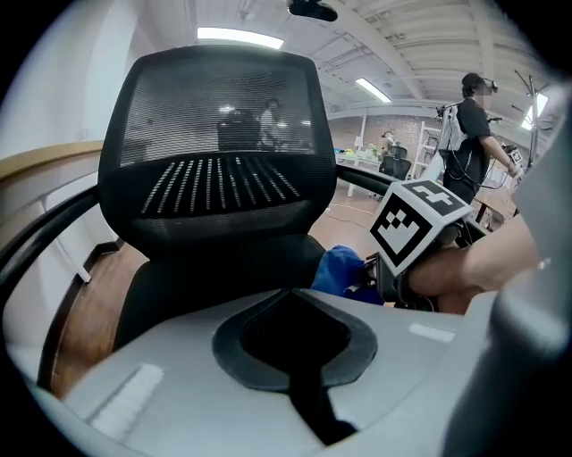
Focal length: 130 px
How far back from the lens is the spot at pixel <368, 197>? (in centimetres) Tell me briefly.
258 cm from the camera.
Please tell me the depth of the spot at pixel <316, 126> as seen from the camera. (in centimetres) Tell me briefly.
26 cm, roughly.
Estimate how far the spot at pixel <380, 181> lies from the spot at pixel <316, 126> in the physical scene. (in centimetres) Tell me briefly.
About 18 cm.
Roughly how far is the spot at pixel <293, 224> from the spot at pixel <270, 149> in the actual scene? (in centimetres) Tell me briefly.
20 cm
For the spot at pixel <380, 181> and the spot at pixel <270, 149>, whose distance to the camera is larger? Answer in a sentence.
The farther one is the spot at pixel <270, 149>.
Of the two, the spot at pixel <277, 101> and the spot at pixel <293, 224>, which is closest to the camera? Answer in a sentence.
I'd say the spot at pixel <277, 101>.
